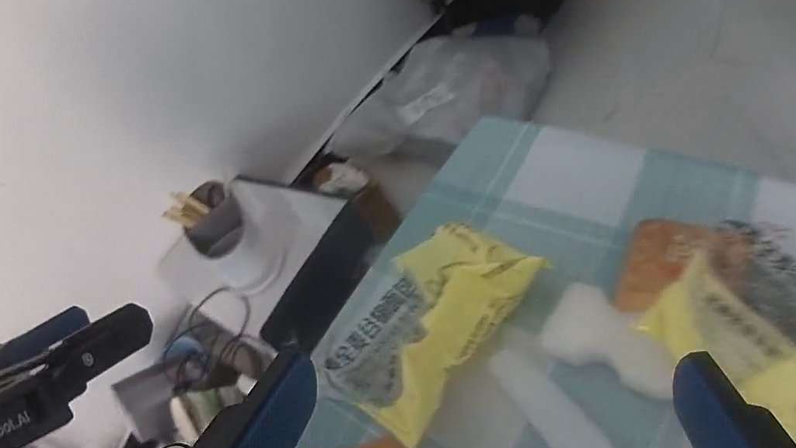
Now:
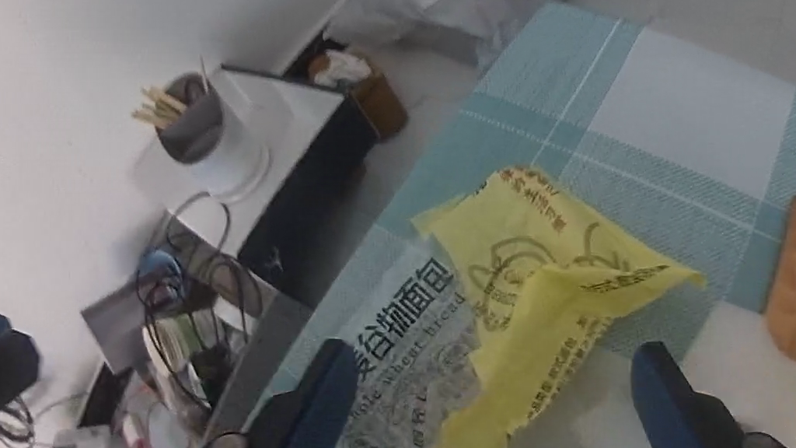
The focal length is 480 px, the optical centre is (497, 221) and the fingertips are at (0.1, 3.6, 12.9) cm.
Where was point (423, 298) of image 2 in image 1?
[398, 300]
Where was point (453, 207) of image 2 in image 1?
[415, 248]
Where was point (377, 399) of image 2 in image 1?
[368, 360]
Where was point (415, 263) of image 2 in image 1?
[392, 282]
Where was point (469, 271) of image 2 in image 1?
[425, 284]
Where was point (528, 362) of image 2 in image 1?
[456, 326]
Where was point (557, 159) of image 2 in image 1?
[483, 218]
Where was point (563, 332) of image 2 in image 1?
[479, 310]
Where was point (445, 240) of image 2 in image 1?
[411, 267]
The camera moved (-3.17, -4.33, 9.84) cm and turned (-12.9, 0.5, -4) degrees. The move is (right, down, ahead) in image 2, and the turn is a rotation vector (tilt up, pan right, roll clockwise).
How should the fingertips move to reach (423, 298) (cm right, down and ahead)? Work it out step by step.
Same point in image 1: (398, 300)
Lens distortion: small
Corrected for the turn = (398, 300) rotated by (12.9, -0.5, 4) degrees = (393, 184)
Parallax in y = 184 − 298 = -114 px
Pixels from centre = 184 − 221 = -37 px
Depth = (focal length × move down − pixels from centre × move ahead) ÷ parallax = (480 × (-4.33) − (-37) × 9.84) ÷ (-114) = (-2078.4 − (-364.08)) ÷ (-114) = -1714.32 ÷ (-114) = 15.0 cm
Right of the camera = (x − centre x) × depth ÷ focal length = (423 − 497) × 15.0 ÷ 480 = -2.3 cm
Down from the camera = (y − centre y) × depth ÷ focal length = (298 − 221) × 15.0 ÷ 480 = 2.4 cm
From the fingertips = (right, down, depth) − fingertips = (-2.3, 2.4, 15.0) − (0.1, 3.6, 12.9) = (-2.4, -1.2, 2.1) cm
Between the fingers? no
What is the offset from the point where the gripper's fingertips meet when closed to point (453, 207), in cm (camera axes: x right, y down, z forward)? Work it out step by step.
Same point in image 1: (415, 248)
Lens distortion: small
Corrected for the turn = (415, 248) rotated by (12.9, -0.5, 4) degrees = (412, 133)
Parallax in y = 133 − 207 = -74 px
Pixels from centre = 133 − 221 = -88 px
Depth = (focal length × move down − pixels from centre × move ahead) ÷ parallax = (480 × (-4.33) − (-88) × 9.84) ÷ (-74) = (-2078.4 − (-865.92)) ÷ (-74) = -1212.48 ÷ (-74) = 16.4 cm
Right of the camera = (x − centre x) × depth ÷ focal length = (453 − 497) × 16.4 ÷ 480 = -1.5 cm
Down from the camera = (y − centre y) × depth ÷ focal length = (207 − 221) × 16.4 ÷ 480 = -0.5 cm
From the fingertips = (right, down, depth) − fingertips = (-1.5, -0.5, 16.4) − (0.1, 3.6, 12.9) = (-1.6, -4.1, 3.5) cm
Between the fingers? no
